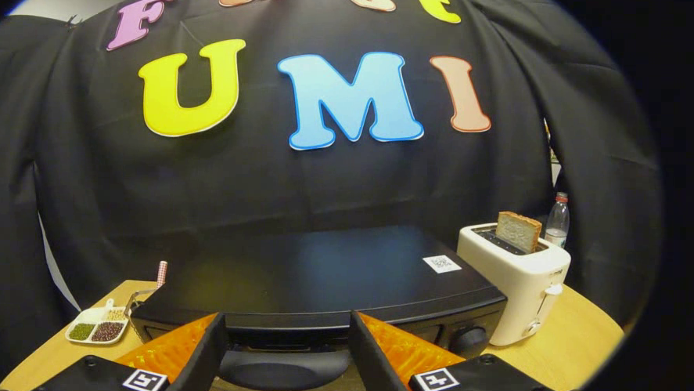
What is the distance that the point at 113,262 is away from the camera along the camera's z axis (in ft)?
1.66

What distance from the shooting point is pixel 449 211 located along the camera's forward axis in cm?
71.9

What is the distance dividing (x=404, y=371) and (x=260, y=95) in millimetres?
669

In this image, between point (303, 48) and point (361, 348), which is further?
point (303, 48)

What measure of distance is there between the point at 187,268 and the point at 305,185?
409 mm

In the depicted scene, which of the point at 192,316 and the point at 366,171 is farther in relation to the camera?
the point at 366,171

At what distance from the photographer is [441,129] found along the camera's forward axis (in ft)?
2.27

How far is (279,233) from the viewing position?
2.036 feet

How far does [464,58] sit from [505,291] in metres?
0.81

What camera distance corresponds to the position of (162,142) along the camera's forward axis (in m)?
0.53

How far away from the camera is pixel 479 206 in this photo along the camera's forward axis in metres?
0.74

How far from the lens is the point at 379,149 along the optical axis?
2.153 feet

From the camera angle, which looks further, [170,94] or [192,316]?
[170,94]

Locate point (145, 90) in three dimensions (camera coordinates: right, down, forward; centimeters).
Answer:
(-53.9, -37.0, 50.2)

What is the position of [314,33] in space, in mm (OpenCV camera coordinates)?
(-56, -532, 589)

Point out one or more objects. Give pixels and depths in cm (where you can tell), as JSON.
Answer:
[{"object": "white toaster", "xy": [516, 283]}, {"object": "wooden table", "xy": [575, 342]}, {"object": "black toaster oven", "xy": [325, 279], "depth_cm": 22.7}]

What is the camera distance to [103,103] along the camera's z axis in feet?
1.53

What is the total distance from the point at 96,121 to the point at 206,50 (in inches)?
16.60
